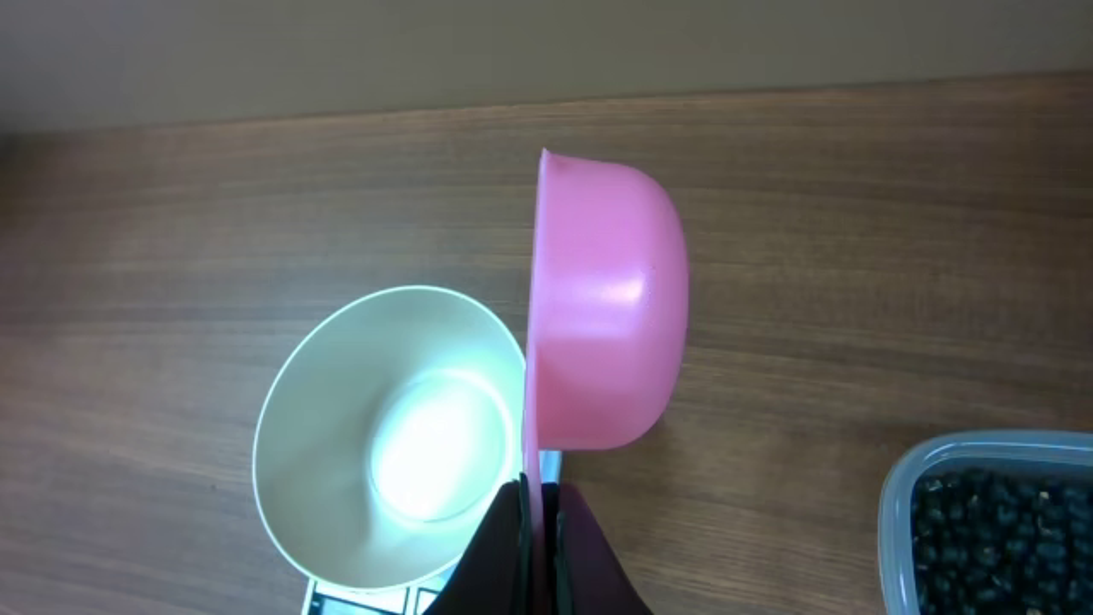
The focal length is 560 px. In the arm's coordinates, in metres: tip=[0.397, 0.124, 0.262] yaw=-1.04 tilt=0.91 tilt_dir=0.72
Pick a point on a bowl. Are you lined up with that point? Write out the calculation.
Bowl: pixel (1022, 453)
Spot straight below the gripper: (646, 562)
Gap right in the image ~ 0.178 m
Gap up in the image ~ 0.042 m
Image right, in the arm's axes = (cos(yaw), sin(yaw)) = (cos(-1.04), sin(-1.04)) = (0.506, -0.862)
Image up, in the arm's axes = (-sin(yaw), cos(yaw)) = (0.862, 0.506)
Move = gap right * image right + gap up * image up = 0.178 * (0.506, -0.862) + 0.042 * (0.862, 0.506) = (0.126, -0.132) m
New position = tip + move = (0.397, 0.124) + (0.126, -0.132) = (0.523, -0.008) m
Length of the move = sqrt(0.126**2 + (-0.132)**2) = 0.182 m
Lined up (within 0.02 m)? 0.182 >= 0.02, so no
